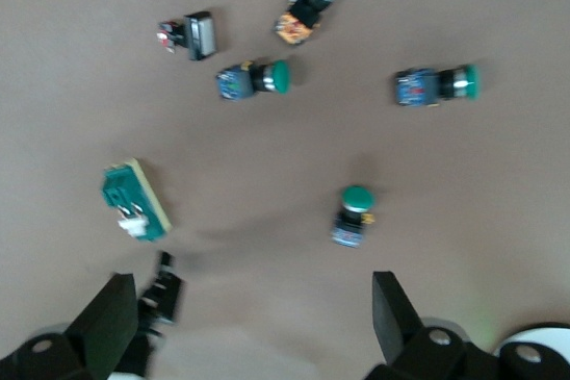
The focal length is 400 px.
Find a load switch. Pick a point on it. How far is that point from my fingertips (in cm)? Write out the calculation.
Where the fingertips would meet: pixel (254, 279), depth ≈ 16.4 cm
Load switch: pixel (134, 201), depth ≈ 54.9 cm
Forward = object depth − fingertip depth = 54.9 − 16.4 = 38.5 cm
Right of the fingertips ≈ -19.0 cm
Down from the fingertips ≈ 3.4 cm
Total distance = √(forward² + right² + down²) = √(38.5² + (-19.0)² + 3.4²) = 43.1 cm
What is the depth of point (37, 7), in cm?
49.7
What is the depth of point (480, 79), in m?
0.430
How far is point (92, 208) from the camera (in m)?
0.625
